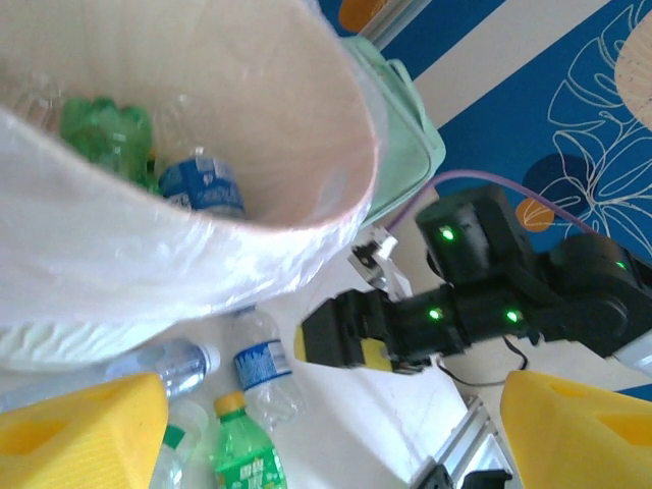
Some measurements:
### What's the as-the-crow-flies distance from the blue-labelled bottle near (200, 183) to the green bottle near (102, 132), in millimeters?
Close to 78 mm.

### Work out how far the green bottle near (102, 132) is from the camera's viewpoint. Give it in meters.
I'd say 0.291 m.

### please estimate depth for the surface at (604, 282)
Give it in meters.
It's roughly 0.266 m from the lens.

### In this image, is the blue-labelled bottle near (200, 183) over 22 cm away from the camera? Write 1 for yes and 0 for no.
1

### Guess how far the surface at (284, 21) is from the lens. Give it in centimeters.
Somewhere near 31.4 cm.

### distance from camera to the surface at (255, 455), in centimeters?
Roughly 36.8 cm.

